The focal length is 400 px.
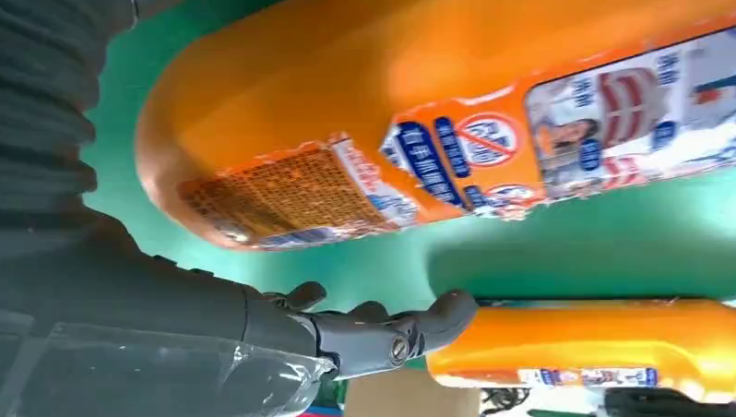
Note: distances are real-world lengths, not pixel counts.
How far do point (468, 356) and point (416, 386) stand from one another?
439 mm

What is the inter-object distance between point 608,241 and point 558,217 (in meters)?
0.045

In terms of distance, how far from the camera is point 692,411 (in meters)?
0.551

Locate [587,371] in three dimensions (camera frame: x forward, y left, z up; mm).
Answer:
(302, -169, -126)

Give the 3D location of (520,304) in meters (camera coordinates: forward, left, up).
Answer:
(0.342, -0.132, -0.084)

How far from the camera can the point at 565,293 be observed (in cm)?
32.5

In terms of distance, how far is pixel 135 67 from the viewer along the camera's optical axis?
6.90 inches

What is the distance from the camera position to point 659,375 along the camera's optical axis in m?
0.287

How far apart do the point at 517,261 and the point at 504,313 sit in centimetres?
7.5

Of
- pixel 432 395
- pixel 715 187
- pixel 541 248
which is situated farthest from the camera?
pixel 432 395

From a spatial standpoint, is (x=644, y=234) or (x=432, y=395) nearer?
(x=644, y=234)

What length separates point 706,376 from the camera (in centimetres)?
26.9

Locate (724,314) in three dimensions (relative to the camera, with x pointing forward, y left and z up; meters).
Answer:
(0.279, -0.254, -0.075)

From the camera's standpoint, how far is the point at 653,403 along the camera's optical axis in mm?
575

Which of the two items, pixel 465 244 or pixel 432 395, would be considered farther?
pixel 432 395

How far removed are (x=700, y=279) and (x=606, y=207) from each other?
0.126 m

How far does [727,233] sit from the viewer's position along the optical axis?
216mm

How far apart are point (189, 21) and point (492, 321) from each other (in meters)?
0.303

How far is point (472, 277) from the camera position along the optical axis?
1.056 ft

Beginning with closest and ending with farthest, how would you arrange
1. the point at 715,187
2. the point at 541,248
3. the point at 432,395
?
the point at 715,187
the point at 541,248
the point at 432,395

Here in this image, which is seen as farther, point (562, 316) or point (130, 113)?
point (562, 316)

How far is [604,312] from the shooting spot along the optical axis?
0.305m

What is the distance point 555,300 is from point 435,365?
0.119 metres
